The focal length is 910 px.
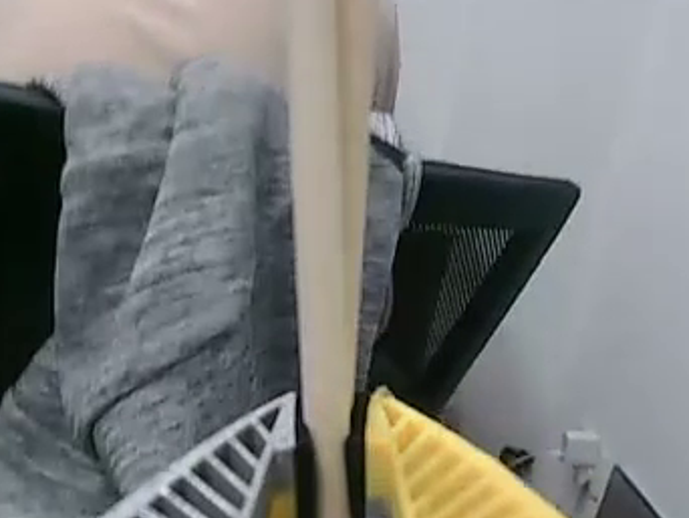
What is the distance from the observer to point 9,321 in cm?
50.7

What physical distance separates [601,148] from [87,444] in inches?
58.06

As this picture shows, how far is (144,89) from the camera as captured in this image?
449mm

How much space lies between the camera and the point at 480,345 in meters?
0.677

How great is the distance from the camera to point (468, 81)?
67.14 inches

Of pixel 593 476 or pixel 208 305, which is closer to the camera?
pixel 208 305

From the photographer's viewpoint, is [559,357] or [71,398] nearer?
[71,398]

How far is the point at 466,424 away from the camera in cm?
188.7

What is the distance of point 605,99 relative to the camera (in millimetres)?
1694

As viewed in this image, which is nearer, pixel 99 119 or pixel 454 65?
pixel 99 119

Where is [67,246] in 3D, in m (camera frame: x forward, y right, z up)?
(0.426, -0.128, 0.006)

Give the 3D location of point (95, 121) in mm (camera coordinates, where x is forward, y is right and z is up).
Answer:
(433, -117, 64)

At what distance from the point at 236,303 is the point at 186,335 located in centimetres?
2.7

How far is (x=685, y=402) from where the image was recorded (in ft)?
4.329

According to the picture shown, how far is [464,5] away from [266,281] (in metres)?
1.339

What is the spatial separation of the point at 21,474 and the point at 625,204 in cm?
131.8

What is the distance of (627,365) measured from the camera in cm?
148.6

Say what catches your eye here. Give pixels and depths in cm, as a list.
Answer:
- grey garment [192, 303]: 39.1 cm
